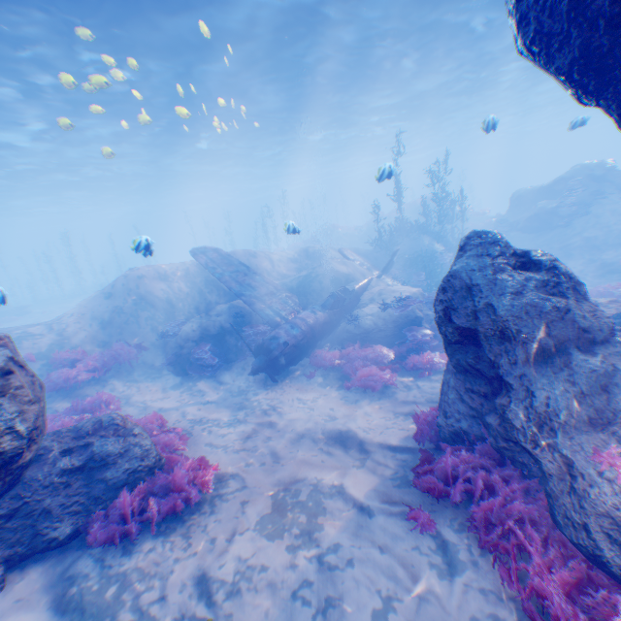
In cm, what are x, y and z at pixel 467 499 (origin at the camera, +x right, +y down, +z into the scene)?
(232, 279, 459)

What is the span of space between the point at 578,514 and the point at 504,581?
1.16m

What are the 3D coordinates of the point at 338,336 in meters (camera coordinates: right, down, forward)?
(1.14, 1.06, 12.80)

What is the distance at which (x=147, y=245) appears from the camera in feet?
29.6

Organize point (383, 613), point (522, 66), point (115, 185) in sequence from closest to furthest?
point (383, 613)
point (522, 66)
point (115, 185)

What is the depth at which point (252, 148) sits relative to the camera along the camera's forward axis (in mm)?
33875

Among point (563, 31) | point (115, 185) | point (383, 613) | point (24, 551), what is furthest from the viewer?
point (115, 185)

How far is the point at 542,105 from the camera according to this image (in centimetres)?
3753

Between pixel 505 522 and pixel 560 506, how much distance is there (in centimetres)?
65

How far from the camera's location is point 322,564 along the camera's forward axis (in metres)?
4.09

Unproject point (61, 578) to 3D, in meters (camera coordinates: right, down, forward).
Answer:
(-3.54, 3.81, 4.41)

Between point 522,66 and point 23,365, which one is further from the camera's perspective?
point 522,66

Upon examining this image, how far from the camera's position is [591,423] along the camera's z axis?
361cm

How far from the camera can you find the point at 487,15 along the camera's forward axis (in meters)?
16.0

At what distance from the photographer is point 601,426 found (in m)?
3.56

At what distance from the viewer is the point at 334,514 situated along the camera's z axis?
4.77 m

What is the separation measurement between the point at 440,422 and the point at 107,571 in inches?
225

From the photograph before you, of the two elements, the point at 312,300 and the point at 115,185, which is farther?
the point at 115,185

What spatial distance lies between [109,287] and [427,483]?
15.8 m

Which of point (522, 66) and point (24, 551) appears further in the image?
point (522, 66)

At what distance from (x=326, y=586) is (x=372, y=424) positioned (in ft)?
12.7

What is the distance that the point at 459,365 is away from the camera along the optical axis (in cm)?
548

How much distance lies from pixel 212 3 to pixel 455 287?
1457cm
